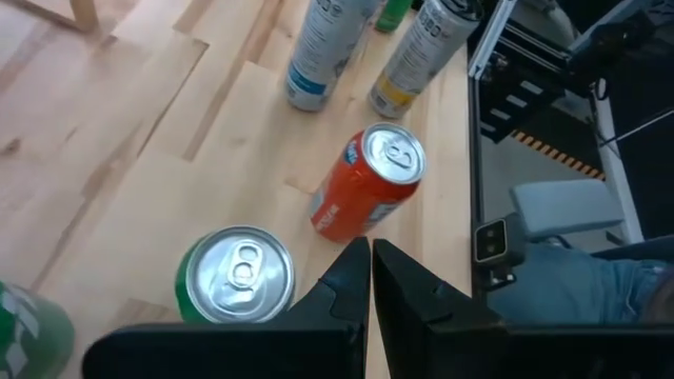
> To shift a zoomed-in viewing window from the green can seen at 236,276 over to the red can seen at 368,184, would the window move left or right?
right
> If things can only be pushed rightward in the camera's view, which of the red can seen at 368,184 or the green can seen at 236,276 should be pushed to widen the gap between them?
the red can
